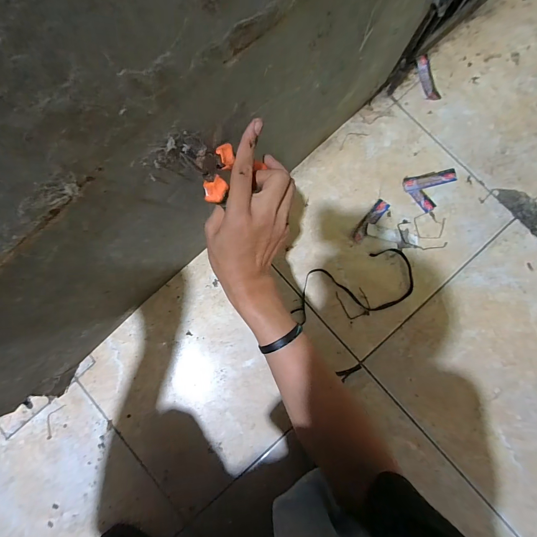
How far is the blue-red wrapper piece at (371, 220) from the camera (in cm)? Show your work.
Endpoints: (386, 202), (353, 239)
Real span ~ 9.2 cm
Span in pixels = sqrt((386 - 353)**2 + (239 - 202)**2) = 50 px
Focal length ~ 300 px
Distance = focal length * real span / span in pixels = 300 * 9.2 / 50 = 55.2 cm
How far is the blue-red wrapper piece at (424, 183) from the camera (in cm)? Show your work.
Endpoints: (404, 189), (457, 179)
Real span ~ 10.2 cm
Span in pixels = sqrt((457 - 404)**2 + (189 - 179)**2) = 54 px
Distance = focal length * real span / span in pixels = 300 * 10.2 / 54 = 56.7 cm
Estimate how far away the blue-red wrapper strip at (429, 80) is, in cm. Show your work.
Endpoints: (419, 56), (434, 100)
Real span ~ 9.3 cm
Span in pixels = sqrt((434 - 419)**2 + (100 - 56)**2) = 46 px
Distance = focal length * real span / span in pixels = 300 * 9.3 / 46 = 60.7 cm
